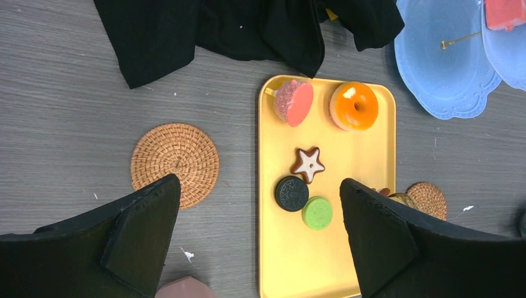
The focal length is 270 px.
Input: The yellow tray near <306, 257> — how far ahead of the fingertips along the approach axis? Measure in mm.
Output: approx. 41mm
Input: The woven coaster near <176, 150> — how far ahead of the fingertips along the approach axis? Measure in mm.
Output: approx. 112mm
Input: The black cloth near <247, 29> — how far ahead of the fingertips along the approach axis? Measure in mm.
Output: approx. 226mm
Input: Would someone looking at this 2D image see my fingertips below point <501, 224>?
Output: no
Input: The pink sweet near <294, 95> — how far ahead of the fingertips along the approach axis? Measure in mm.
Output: approx. 159mm
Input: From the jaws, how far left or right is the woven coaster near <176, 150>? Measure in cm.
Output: left by 9.5cm
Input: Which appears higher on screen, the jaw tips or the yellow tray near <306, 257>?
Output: the jaw tips
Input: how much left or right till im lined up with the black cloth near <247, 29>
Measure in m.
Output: left by 0.016m
